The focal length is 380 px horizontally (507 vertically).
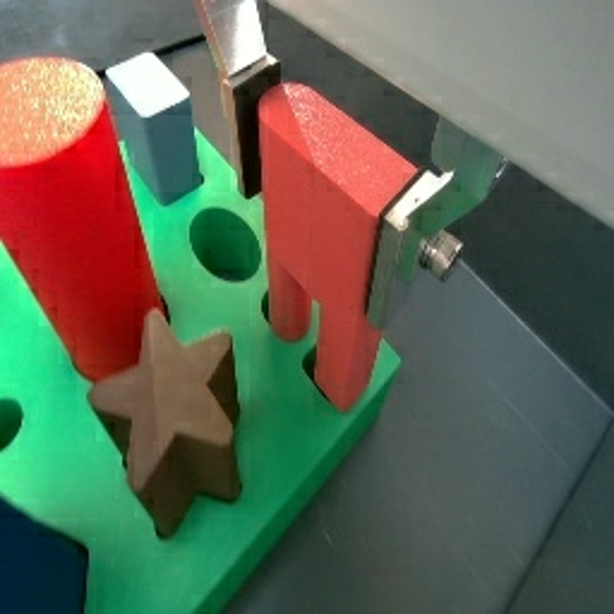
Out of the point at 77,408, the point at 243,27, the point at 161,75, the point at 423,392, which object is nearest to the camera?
the point at 243,27

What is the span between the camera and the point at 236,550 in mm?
160

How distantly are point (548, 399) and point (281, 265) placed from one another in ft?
0.695

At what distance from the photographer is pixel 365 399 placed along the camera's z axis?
0.196 m

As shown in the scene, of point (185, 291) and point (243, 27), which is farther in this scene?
point (185, 291)

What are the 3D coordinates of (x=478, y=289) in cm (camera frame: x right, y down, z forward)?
(14.5, -1.1, 30.3)

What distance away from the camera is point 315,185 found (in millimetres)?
125

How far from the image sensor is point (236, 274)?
0.287 metres

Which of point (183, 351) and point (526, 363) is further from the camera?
point (526, 363)

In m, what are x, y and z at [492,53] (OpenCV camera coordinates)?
(0.034, -0.033, 0.065)

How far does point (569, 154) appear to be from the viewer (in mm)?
62

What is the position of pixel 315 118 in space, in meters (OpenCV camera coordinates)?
(0.005, -0.050, 0.132)

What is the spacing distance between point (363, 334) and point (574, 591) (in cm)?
15.5

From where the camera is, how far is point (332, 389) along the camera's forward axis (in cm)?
18.4

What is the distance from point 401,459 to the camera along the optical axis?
23.5cm

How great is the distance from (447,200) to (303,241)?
58 mm

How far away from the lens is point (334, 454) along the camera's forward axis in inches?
7.86

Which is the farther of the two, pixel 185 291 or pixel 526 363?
pixel 526 363

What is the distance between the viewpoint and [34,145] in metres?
0.117

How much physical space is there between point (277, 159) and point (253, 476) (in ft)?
0.354

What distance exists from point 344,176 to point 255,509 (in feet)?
0.382

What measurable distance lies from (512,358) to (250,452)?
20.5 centimetres

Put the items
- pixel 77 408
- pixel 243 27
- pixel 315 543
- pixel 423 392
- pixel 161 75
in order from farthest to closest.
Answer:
pixel 423 392, pixel 161 75, pixel 315 543, pixel 77 408, pixel 243 27
